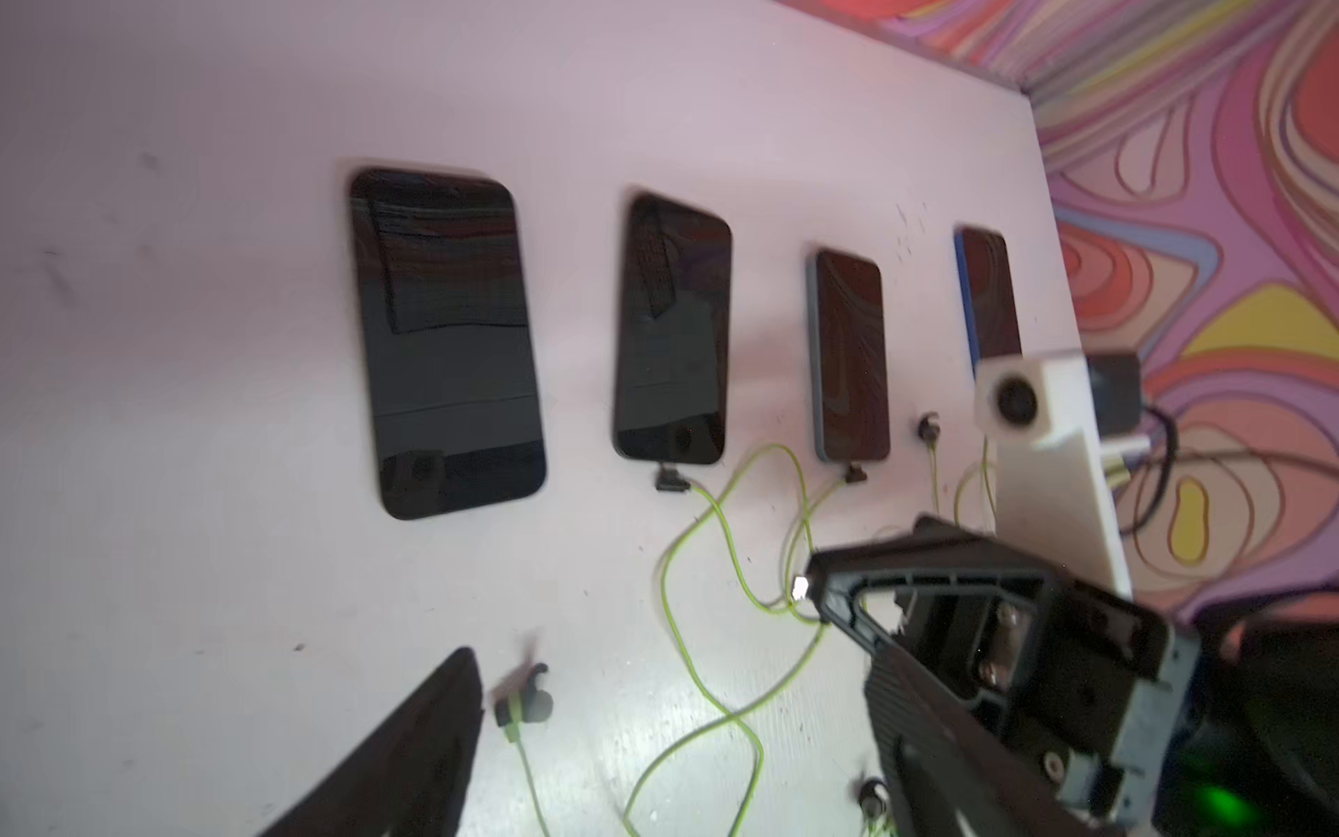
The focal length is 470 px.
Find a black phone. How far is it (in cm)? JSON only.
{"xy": [848, 361], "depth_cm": 34.4}
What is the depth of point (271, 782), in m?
0.174
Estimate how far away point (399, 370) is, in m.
0.205
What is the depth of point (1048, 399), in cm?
17.5
